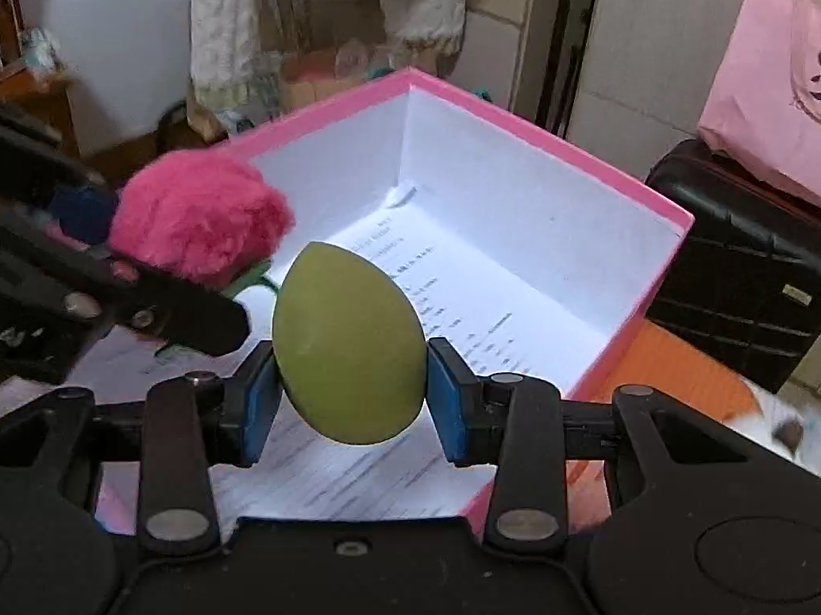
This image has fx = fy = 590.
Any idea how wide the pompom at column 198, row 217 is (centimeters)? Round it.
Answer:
about 5 cm
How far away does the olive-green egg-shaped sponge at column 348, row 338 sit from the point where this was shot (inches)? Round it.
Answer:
about 5 in
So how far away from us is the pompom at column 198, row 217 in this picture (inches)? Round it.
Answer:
about 6 in
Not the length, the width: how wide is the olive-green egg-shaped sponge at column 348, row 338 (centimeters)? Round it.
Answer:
about 3 cm
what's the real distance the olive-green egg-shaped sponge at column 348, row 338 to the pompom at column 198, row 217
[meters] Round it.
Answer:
about 0.06 m
